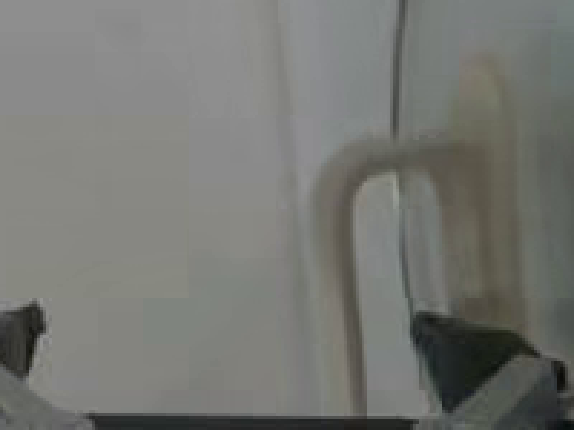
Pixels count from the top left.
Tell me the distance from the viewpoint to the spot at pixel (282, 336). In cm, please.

62.6 cm

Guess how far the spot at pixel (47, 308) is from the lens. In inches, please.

23.7 in

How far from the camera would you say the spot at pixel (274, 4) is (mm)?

591 mm

